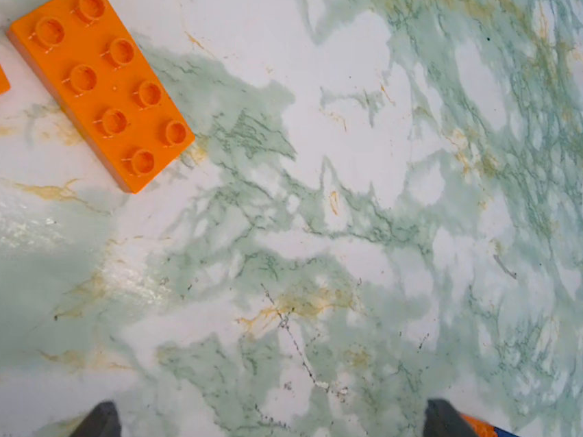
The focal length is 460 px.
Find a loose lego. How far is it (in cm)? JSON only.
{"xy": [103, 85], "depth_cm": 15.8}
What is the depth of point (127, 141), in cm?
16.3
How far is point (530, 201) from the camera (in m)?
0.399
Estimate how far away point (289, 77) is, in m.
0.224
